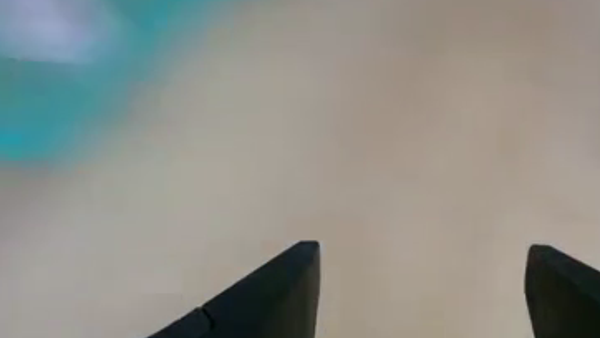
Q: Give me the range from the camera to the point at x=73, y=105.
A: About 0.243 m.
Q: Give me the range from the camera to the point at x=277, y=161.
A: About 0.251 m.
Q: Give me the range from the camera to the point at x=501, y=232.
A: About 0.259 m.
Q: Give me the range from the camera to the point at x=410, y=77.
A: About 0.274 m.
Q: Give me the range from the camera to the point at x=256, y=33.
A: About 0.267 m.
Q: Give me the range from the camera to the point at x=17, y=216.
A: About 0.228 m.
